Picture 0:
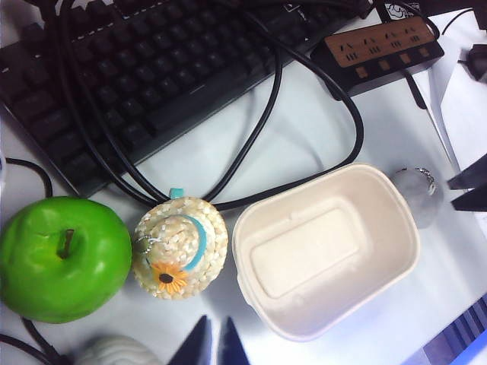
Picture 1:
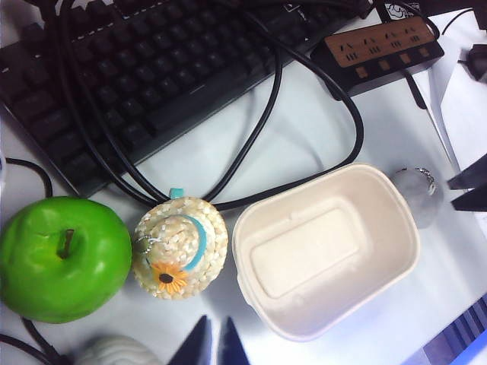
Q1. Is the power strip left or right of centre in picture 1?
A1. Right.

